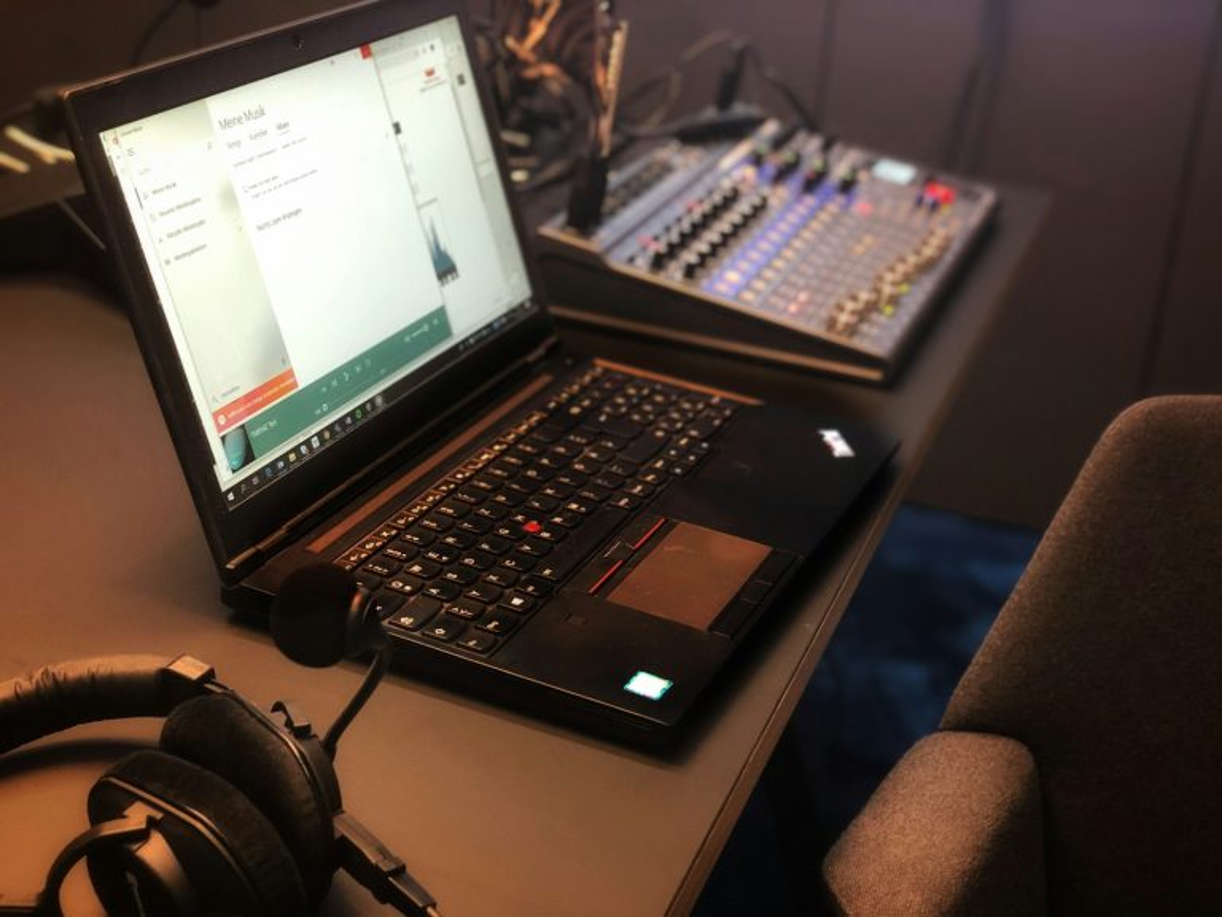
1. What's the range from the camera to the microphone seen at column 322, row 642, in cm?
96.6 cm
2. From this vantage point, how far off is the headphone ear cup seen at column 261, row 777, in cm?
96.1 cm
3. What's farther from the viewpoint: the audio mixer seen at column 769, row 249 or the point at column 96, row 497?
the audio mixer seen at column 769, row 249
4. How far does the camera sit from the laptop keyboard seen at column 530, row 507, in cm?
124.4 cm
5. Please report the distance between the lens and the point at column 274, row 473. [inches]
47.2 in
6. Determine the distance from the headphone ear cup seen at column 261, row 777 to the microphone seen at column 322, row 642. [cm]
6.7 cm
